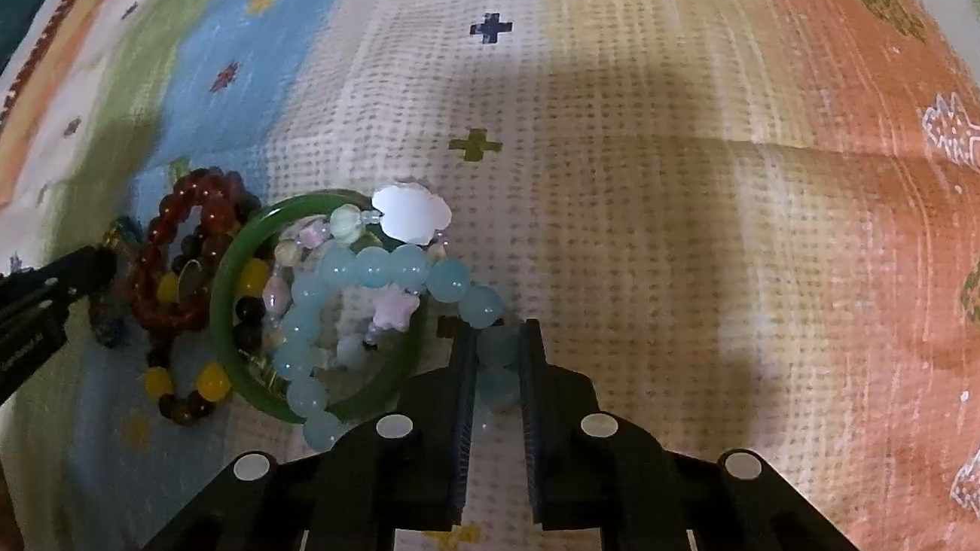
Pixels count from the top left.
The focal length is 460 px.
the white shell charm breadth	0.9 in
